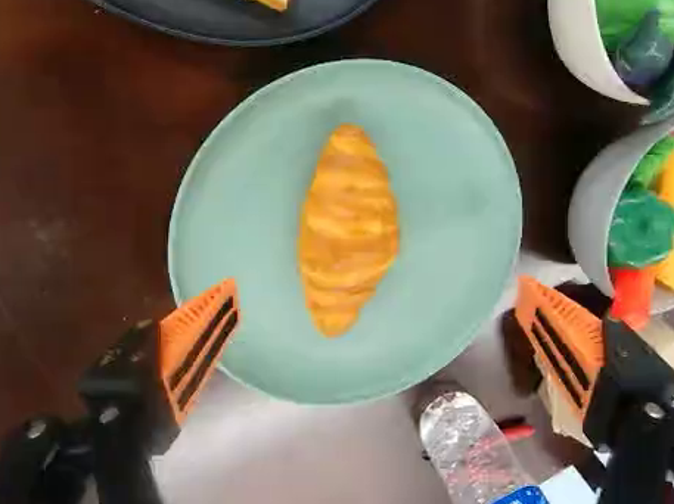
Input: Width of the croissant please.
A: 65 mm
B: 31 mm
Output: A
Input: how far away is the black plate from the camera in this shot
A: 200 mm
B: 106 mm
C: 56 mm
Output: A
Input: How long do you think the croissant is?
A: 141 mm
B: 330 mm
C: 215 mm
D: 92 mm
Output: A
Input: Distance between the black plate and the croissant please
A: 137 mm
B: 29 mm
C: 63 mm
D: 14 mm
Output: A
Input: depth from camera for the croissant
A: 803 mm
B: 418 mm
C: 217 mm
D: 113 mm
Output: C
